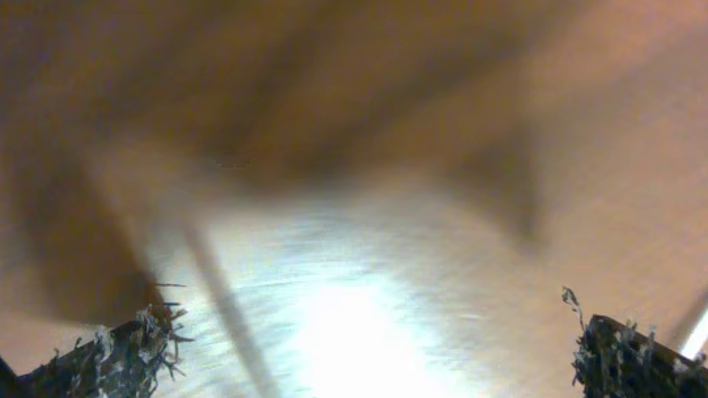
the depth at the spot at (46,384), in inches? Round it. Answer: ~3 inches.
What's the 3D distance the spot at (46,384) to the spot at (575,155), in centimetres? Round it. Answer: ~12 centimetres.
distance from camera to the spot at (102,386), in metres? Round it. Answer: ~0.08 metres.
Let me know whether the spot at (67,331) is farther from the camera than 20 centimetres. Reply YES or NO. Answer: NO.
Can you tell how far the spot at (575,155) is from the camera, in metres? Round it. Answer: ~0.11 metres.
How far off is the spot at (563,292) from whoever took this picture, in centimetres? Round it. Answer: ~12 centimetres.
